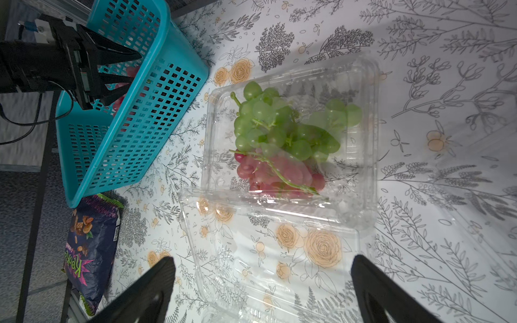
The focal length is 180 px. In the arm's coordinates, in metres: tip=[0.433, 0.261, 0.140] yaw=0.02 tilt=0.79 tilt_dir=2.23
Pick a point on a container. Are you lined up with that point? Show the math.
Container: at (369, 111)
Where the gripper would land if it went straight down: (319, 227)
Gap right in the image ≈ 0.055 m
Gap up in the image ≈ 0.113 m
Image right, in the arm's axes = (cos(yaw), sin(yaw)) = (cos(0.02), sin(0.02)) = (1.000, 0.020)
Image up, in the arm's axes = (-sin(yaw), cos(yaw)) = (-0.020, 1.000)
Move = gap right × image right + gap up × image up = 0.055 × (1.000, 0.020) + 0.113 × (-0.020, 1.000) = (0.053, 0.114) m
Target = tip + move = (0.433, 0.261) + (0.053, 0.114) = (0.486, 0.375) m
Length of the move = √(0.053² + 0.114²) = 0.126 m
Lined up (within 0.02 m)? 0.126 ≥ 0.02, so no
